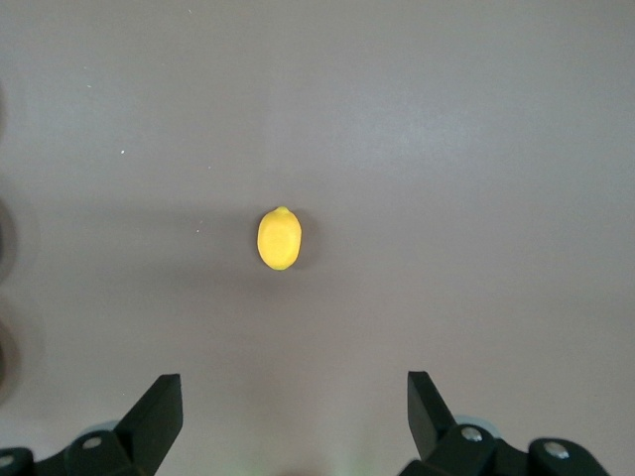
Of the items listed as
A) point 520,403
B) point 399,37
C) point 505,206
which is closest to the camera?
point 399,37

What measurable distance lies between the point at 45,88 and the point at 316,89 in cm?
39.8

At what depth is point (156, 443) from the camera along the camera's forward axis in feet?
0.419

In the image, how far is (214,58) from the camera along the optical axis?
0.541 m

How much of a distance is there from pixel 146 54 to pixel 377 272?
18.25 inches

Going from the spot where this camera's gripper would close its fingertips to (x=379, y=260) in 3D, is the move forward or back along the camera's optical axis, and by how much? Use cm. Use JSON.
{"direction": "forward", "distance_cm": 42.3}

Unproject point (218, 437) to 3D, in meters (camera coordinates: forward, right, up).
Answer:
(0.657, -0.175, -0.342)

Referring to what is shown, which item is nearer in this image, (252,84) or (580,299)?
(252,84)

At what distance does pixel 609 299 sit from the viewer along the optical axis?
1.915 ft

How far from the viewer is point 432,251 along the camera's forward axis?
0.581 metres

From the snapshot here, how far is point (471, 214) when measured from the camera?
0.568 meters

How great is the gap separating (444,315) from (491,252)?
0.395 feet

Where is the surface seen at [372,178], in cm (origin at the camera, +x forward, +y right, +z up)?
(56.4, 7.7, 9.0)

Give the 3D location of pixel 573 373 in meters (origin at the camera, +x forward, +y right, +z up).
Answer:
(0.609, 0.406, -0.214)

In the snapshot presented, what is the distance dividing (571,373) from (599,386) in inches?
2.05

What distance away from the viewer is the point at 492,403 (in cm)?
62.4

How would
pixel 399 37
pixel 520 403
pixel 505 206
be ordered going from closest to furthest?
1. pixel 399 37
2. pixel 505 206
3. pixel 520 403

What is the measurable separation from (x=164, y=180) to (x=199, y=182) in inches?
2.16

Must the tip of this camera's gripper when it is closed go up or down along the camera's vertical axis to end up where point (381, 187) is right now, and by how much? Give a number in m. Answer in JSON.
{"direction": "up", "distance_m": 0.136}

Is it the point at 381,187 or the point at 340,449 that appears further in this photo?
the point at 340,449

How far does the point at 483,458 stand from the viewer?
9.4 cm

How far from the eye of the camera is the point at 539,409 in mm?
623

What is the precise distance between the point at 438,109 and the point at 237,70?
290 millimetres

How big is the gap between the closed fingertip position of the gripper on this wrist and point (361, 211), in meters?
0.429

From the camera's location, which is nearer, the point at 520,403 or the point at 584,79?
the point at 584,79

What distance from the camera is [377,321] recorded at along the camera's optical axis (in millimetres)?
606

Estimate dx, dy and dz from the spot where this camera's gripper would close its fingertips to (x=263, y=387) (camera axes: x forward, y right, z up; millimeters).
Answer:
(472, -83, -186)
